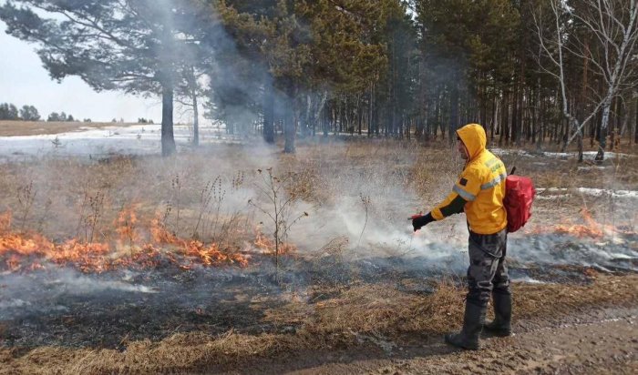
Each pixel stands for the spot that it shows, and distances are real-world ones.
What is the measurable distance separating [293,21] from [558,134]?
4102cm

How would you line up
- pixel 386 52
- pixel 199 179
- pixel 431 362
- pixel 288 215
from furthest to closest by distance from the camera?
pixel 386 52 → pixel 199 179 → pixel 288 215 → pixel 431 362

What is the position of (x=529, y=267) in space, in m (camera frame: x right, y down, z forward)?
(2.90, 1.10, 5.70)

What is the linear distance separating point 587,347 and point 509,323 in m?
0.62

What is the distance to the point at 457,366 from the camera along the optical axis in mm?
3225

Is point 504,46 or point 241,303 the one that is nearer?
point 241,303

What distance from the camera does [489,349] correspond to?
137 inches

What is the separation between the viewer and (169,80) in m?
12.9

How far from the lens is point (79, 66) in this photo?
42.7ft

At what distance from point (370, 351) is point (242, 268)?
260 cm

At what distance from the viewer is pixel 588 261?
5.87 meters

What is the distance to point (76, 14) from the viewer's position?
38.2 feet

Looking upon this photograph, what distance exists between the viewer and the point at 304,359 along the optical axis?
130 inches

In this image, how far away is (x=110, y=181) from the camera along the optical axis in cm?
1037

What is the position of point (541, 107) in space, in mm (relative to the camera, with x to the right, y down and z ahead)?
(17680, -6327, 32781)

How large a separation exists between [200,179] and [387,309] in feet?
24.9

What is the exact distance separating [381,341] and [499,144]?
24.9 m

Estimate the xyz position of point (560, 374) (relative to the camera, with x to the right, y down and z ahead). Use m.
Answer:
(1.83, 1.41, 3.12)

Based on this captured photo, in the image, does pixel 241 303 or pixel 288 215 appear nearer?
pixel 241 303

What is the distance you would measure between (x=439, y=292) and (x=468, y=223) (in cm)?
115

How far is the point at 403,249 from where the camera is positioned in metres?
6.38

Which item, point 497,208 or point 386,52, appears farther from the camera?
point 386,52

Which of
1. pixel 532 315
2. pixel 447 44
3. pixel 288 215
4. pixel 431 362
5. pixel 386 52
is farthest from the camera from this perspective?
pixel 386 52
